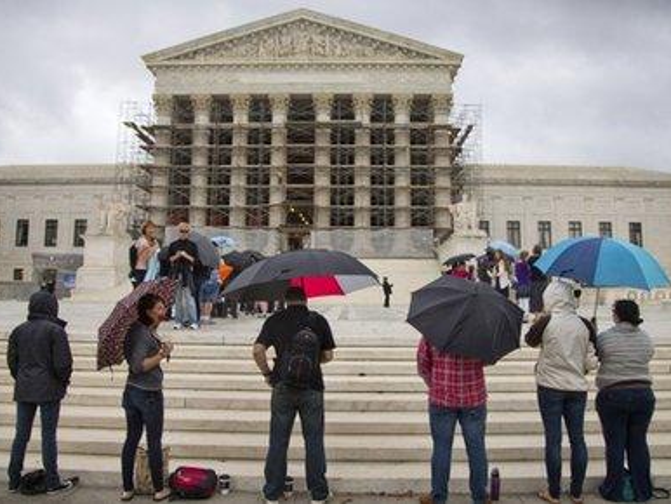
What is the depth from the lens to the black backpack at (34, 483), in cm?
558.0
